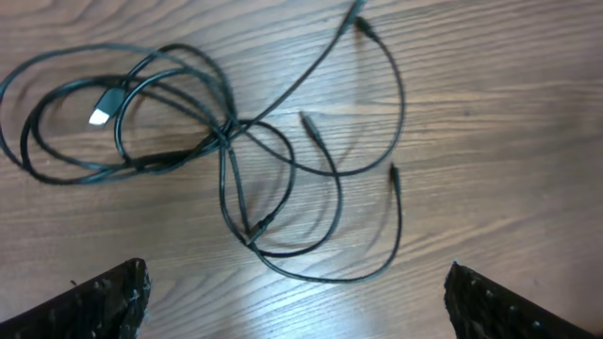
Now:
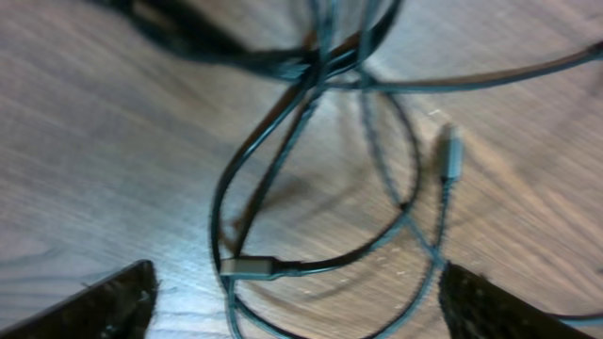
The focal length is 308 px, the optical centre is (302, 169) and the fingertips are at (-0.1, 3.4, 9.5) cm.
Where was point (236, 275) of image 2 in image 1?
[251, 240]
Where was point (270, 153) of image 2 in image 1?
[232, 180]
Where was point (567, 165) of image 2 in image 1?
[383, 80]
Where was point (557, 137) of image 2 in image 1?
[364, 73]
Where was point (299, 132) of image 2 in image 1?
[235, 163]
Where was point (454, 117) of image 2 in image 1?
[301, 105]
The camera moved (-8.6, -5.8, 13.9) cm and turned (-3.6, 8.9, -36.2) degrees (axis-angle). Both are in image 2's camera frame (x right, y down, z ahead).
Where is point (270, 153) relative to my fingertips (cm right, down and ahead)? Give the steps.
Same point in image 1: (232, 180)
Lens distortion: small
With the camera's turn undone = (232, 180) rotated by (3.6, -8.9, 36.2) degrees = (196, 101)
Disparity in x = 196 - 270 = -74 px
Pixels from centre = 196 - 302 = -106 px
Depth = (focal length * move right - pixels from centre * move ahead) / disparity = (308 * (-8.6) - (-106) * 13.9) / (-74) = (-2648.8 - (-1473.4)) / (-74) = -1175.4 / (-74) = 15.9 cm
Right of the camera = (x - centre x) * depth / focal length = (270 - 302) * 15.9 / 308 = -1.7 cm
Down from the camera = (y - centre y) * depth / focal length = (153 - 169) * 15.9 / 308 = -0.8 cm
From the fingertips = (right, down, depth) - fingertips = (-1.7, -0.8, 15.9) - (-0.1, 3.4, 9.5) = (-1.6, -4.2, 6.4) cm
Would the fingertips close on that exact spot? no
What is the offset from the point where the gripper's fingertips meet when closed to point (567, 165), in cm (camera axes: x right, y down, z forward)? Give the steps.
Same point in image 1: (383, 80)
Lens distortion: small
With the camera's turn undone = (383, 80) rotated by (3.6, -8.9, 36.2) degrees = (379, 113)
Disparity in x = 379 - 567 = -188 px
Pixels from centre = 379 - 302 = 77 px
Depth = (focal length * move right - pixels from centre * move ahead) / disparity = (308 * (-8.6) - 77 * 13.9) / (-188) = (-2648.8 - 1070.3) / (-188) = -3719.1 / (-188) = 19.8 cm
Right of the camera ~ 17.3 cm
Down from the camera ~ -0.3 cm
From the fingertips = (right, down, depth) - fingertips = (17.3, -0.3, 19.8) - (-0.1, 3.4, 9.5) = (17.4, -3.7, 10.3) cm
Would the fingertips close on that exact spot? no
